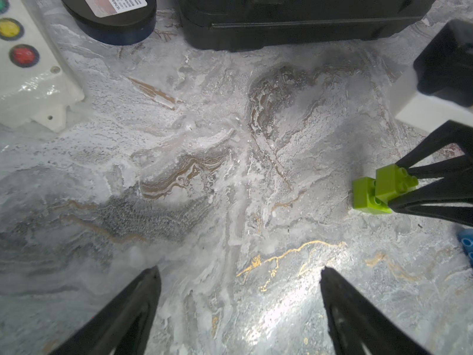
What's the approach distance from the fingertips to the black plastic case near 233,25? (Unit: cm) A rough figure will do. 16 centimeters
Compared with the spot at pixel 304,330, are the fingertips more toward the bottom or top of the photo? top
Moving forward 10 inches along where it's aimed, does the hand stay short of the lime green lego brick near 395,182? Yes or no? no
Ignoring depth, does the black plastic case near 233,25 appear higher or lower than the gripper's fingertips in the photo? higher
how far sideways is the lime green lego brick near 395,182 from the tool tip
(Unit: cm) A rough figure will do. right by 15 centimeters
